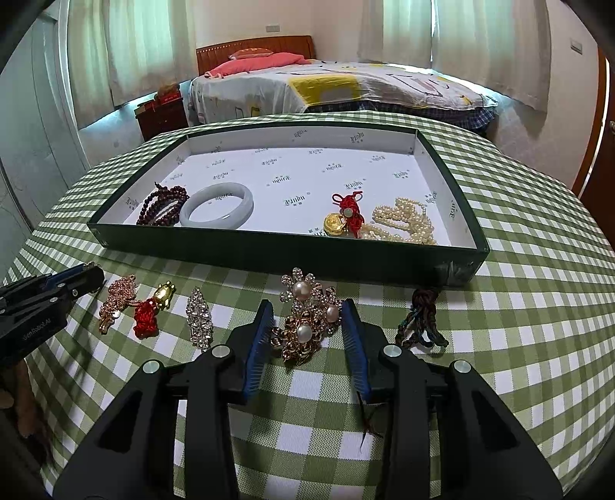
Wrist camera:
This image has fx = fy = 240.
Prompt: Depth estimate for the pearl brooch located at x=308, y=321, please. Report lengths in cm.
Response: I'd say 11.7cm.

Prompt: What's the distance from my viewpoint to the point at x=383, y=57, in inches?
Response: 56.3in.

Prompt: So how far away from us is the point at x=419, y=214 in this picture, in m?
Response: Depth: 0.168m.

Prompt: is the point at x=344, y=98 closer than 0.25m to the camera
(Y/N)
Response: N

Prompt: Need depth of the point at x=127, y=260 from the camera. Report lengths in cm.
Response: Roughly 16.9cm.

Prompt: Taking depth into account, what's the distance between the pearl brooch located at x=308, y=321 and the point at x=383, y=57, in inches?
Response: About 85.9in apart.

